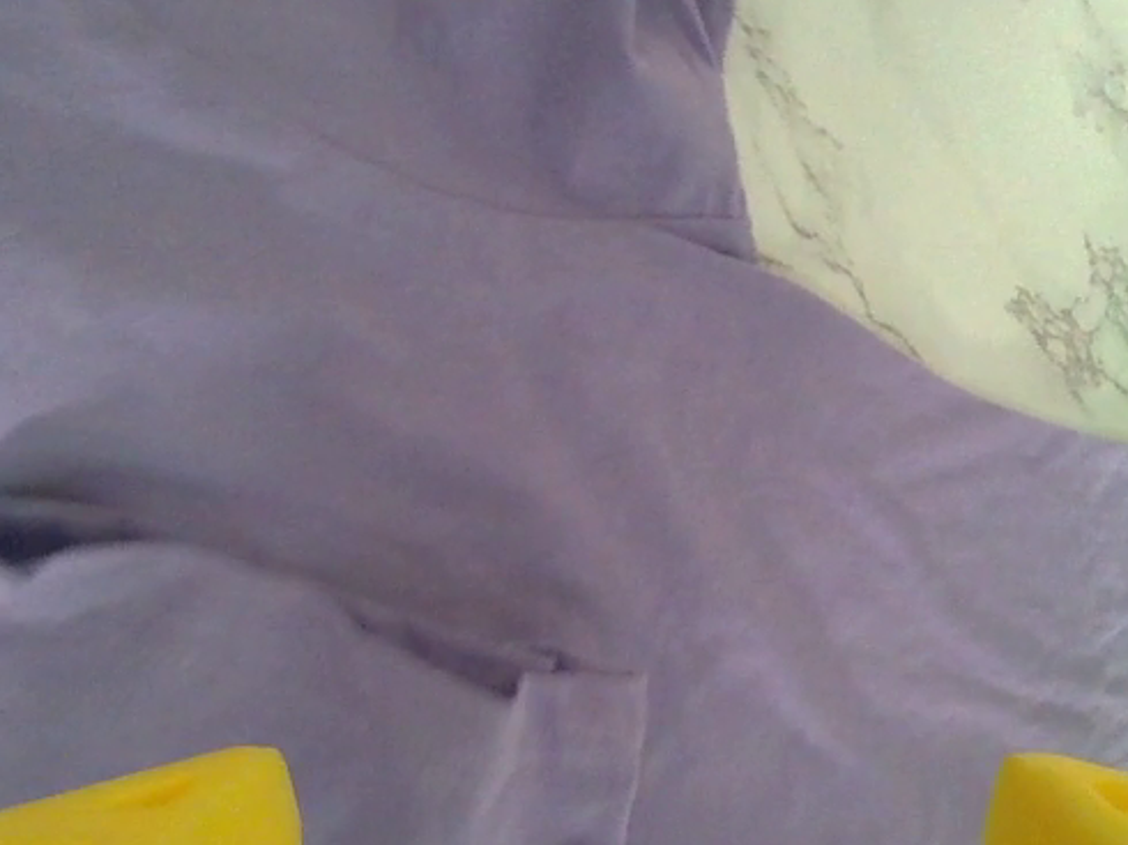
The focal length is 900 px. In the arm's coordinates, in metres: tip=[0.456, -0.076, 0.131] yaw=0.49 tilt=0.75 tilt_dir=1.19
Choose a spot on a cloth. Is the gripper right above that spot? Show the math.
Cloth: pixel (367, 401)
Spot straight below the gripper: (325, 630)
Gap right in the image: about 0.009 m
Gap up in the image: about 0.049 m
Image right, in the arm's axes = (cos(yaw), sin(yaw)) = (cos(0.49), sin(0.49)) = (0.882, 0.471)
Image up, in the arm's axes = (-sin(yaw), cos(yaw)) = (-0.471, 0.882)
Move = gap right * image right + gap up * image up = 0.009 * (0.882, 0.471) + 0.049 * (-0.471, 0.882) = (-0.015, 0.047) m
Target = tip + move = (0.456, -0.076) + (-0.015, 0.047) = (0.441, -0.029) m
Distance to move = sqrt((-0.015)^2 + 0.047^2) = 0.049 m
Lined up (within 0.02 m)? 0.049 >= 0.02, so no
